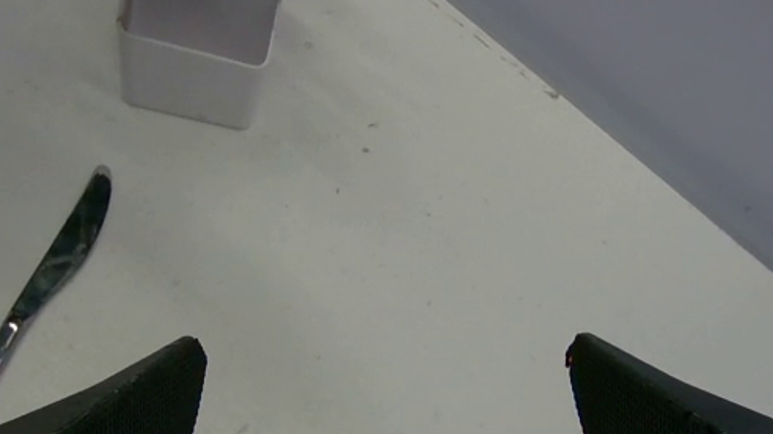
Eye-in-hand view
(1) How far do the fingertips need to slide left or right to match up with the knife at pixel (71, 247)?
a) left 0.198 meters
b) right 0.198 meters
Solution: a
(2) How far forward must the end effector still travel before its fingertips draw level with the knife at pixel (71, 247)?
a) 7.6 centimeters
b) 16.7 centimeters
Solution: b
